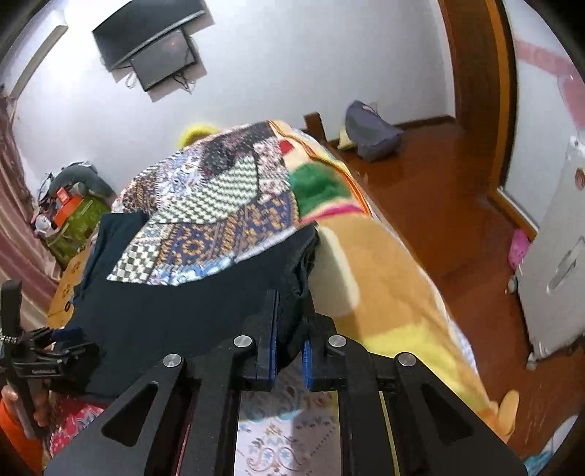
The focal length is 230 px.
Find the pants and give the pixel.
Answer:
[182, 311]

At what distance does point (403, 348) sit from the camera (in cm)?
15.3

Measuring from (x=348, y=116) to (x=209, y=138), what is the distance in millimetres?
1054

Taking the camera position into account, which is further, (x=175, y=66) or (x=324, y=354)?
(x=175, y=66)

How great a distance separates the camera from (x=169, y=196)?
67.7cm

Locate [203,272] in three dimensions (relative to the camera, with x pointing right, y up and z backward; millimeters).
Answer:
(-133, -48, -348)

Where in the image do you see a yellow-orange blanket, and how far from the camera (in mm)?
(383, 293), 193 mm

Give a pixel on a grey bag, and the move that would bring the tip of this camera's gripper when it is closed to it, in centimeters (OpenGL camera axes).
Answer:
[369, 131], offset (51.8, 73.3, -110.0)

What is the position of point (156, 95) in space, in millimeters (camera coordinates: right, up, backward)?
(-854, 971, -1067)

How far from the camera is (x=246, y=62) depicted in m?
1.07

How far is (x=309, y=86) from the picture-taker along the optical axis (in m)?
1.25

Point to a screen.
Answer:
(160, 62)

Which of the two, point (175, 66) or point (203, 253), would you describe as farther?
point (175, 66)

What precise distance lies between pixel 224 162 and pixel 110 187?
4.782ft

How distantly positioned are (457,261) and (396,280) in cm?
80.2

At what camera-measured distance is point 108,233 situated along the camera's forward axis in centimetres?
55.0

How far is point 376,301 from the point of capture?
188mm

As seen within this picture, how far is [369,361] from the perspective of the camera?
6.6 cm

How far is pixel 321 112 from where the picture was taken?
1.40m

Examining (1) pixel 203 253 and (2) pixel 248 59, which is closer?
(1) pixel 203 253

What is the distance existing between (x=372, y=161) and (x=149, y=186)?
1277 mm
